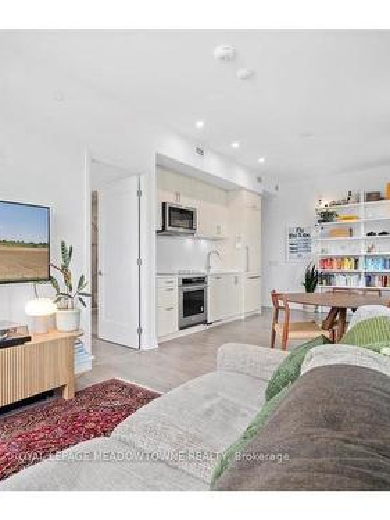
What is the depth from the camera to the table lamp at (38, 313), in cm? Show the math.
Edges: (40, 297), (40, 334)
Actual size across the line of sight: about 28.5 cm
Size in pixels = 334 - 297 = 37 px
Focal length: about 320 px
Depth = focal length * actual size / size in pixels = 320 * 28.5 / 37 = 246.5 cm
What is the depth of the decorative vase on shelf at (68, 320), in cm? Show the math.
Edges: (55, 320), (80, 320)
Actual size across the line of sight: about 20.0 cm
Size in pixels = 80 - 55 = 25 px
Depth = focal length * actual size / size in pixels = 320 * 20.0 / 25 = 256.0 cm
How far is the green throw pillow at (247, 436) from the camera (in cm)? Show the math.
Edges: (289, 385), (211, 480)
Actual size across the line of sight: about 28.8 cm
Size in pixels = sqrt((289 - 211)^2 + (480 - 385)^2) = 123 px
Depth = focal length * actual size / size in pixels = 320 * 28.8 / 123 = 74.9 cm
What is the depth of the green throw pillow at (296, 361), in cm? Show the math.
Edges: (265, 396), (325, 336)
Actual size across the line of sight: about 30.5 cm
Size in pixels = sqrt((325 - 265)^2 + (396 - 336)^2) = 85 px
Depth = focal length * actual size / size in pixels = 320 * 30.5 / 85 = 114.8 cm
